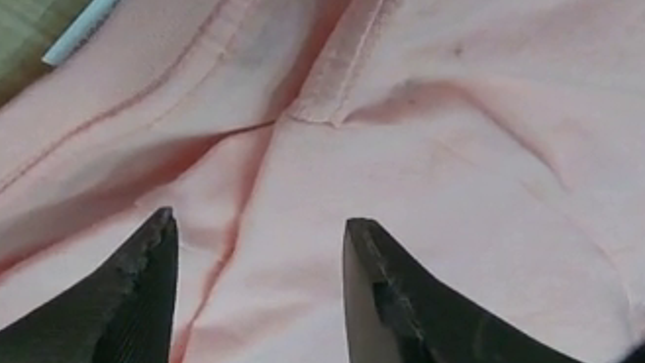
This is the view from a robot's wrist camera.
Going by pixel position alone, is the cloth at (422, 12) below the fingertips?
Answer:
no
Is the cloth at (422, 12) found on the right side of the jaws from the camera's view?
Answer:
yes
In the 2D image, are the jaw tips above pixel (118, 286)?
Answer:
yes
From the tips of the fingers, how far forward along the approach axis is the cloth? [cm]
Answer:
4.4 cm
